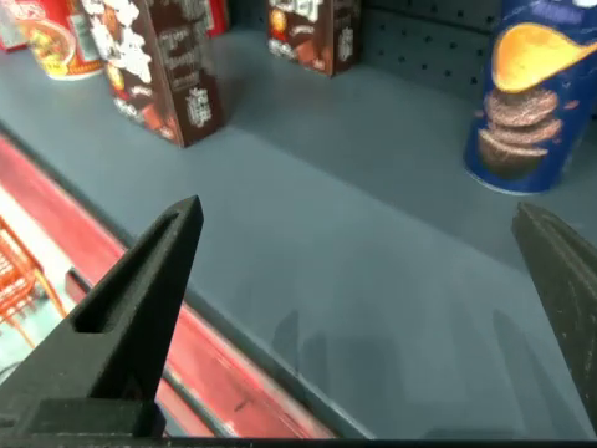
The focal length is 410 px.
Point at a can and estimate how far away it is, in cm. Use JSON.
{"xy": [561, 37], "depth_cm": 23.0}
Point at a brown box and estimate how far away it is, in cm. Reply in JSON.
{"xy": [315, 25], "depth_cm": 39.7}
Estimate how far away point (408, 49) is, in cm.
40.3
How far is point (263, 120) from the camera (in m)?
0.36
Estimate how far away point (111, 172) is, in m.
0.31
